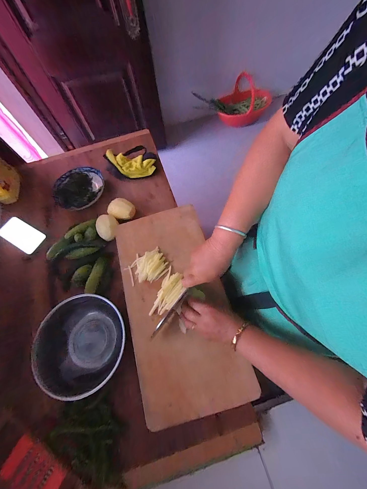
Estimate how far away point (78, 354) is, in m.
0.408
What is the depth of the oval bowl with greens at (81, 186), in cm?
66.2
